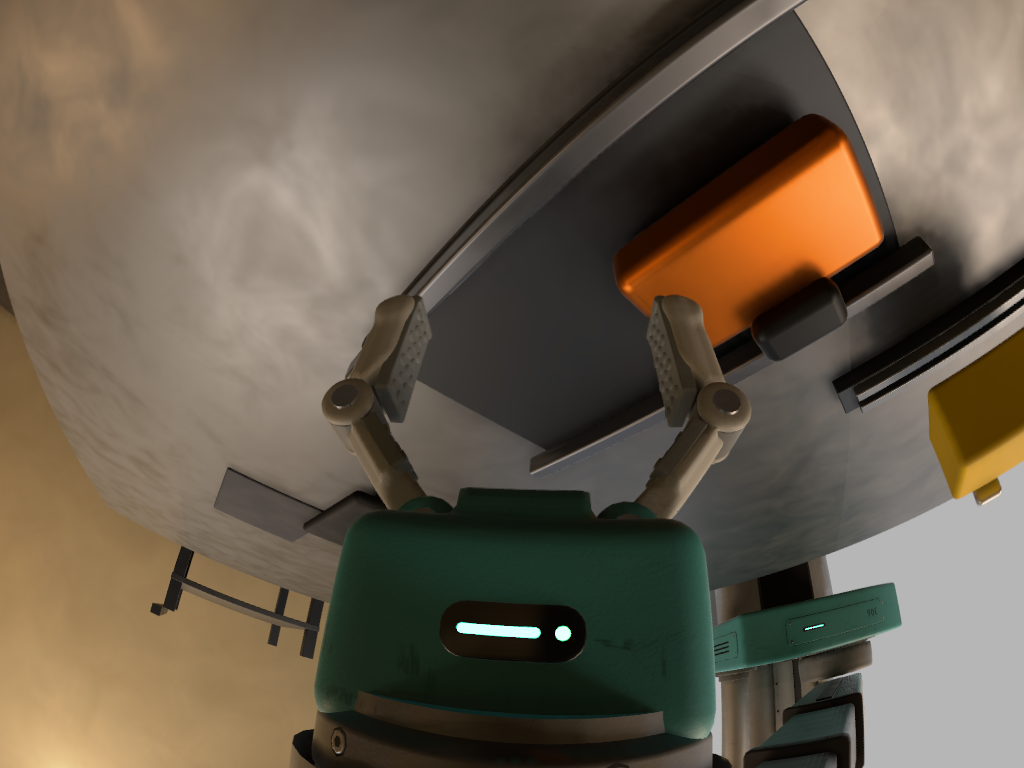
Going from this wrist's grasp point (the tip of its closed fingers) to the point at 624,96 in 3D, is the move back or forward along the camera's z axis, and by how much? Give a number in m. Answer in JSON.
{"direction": "back", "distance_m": 0.025}

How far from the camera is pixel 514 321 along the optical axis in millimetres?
178

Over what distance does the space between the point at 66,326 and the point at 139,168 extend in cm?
20.5

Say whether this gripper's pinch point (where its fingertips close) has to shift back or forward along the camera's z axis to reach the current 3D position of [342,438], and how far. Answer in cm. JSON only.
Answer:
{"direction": "back", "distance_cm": 2.2}

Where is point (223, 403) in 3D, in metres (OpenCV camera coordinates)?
(-0.207, 0.014, 0.261)

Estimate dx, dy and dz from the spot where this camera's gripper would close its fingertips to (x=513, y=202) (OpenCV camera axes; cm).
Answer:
(-0.7, -3.7, 0.3)

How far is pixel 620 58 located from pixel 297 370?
0.718ft

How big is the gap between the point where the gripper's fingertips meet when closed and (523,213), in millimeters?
35

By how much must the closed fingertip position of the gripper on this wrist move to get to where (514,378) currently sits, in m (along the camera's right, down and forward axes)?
(-0.006, 0.015, 0.088)

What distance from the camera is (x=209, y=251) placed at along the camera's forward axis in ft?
0.53

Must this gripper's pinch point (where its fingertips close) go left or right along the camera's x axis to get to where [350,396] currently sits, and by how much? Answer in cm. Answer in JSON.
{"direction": "left", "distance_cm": 4.4}

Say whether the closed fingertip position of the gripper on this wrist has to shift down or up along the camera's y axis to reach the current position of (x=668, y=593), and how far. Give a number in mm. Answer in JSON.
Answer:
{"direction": "down", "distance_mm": 46}

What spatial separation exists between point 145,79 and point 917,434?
1.695 ft

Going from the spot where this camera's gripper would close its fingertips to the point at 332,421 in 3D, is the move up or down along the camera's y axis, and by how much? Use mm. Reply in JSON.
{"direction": "down", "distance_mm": 26}

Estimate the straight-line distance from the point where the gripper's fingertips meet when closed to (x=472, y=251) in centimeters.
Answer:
3.7

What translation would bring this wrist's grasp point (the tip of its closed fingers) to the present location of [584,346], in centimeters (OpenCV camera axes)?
(2.5, 0.2, 6.8)

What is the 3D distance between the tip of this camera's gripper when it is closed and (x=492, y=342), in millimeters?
72

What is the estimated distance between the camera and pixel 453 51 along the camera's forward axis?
103mm

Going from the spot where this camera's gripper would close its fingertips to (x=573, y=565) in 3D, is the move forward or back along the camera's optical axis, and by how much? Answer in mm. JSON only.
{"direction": "back", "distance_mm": 64}

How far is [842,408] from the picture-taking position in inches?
8.62
